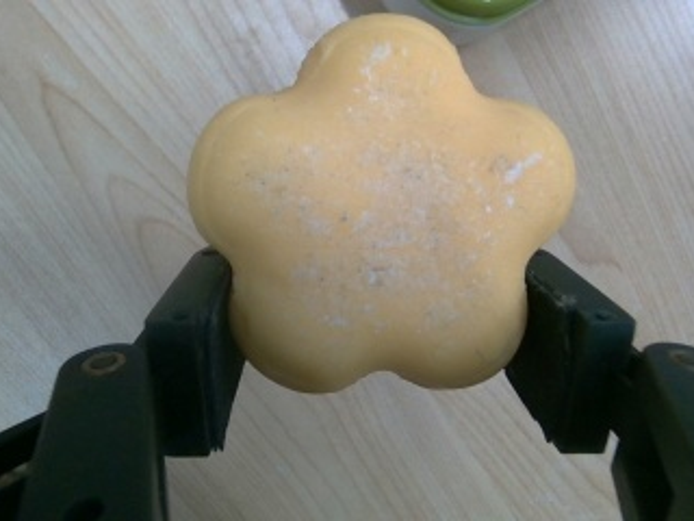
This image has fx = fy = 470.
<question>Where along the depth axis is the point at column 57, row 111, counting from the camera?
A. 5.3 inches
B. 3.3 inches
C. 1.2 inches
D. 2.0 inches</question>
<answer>A. 5.3 inches</answer>
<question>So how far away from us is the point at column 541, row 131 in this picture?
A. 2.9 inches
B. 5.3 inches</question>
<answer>A. 2.9 inches</answer>
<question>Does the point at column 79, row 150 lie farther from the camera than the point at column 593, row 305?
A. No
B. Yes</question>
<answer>B. Yes</answer>
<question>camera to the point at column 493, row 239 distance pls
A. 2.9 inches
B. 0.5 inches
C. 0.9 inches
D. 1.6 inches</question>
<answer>A. 2.9 inches</answer>
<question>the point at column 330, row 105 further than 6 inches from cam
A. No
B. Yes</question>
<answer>A. No</answer>
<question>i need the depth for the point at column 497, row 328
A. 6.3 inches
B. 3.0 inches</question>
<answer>B. 3.0 inches</answer>
